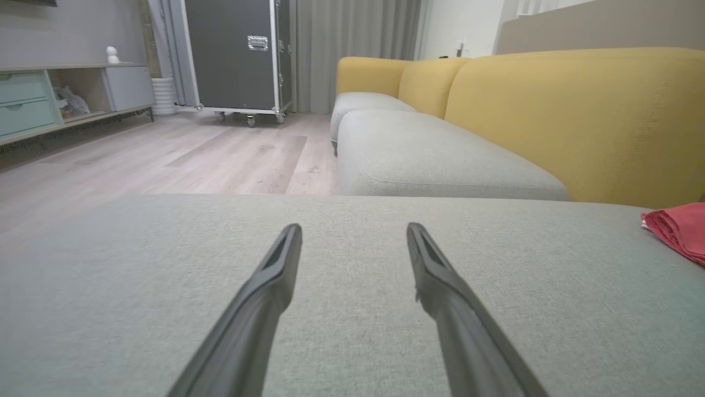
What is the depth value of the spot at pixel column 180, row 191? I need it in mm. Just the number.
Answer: 1218
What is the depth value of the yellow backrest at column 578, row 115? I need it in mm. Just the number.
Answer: 692
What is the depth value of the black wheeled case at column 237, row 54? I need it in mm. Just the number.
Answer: 2177
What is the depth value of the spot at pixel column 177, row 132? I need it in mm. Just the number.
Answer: 2133
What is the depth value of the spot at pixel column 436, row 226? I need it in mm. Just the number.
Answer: 332
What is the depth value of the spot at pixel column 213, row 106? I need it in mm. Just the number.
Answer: 2345
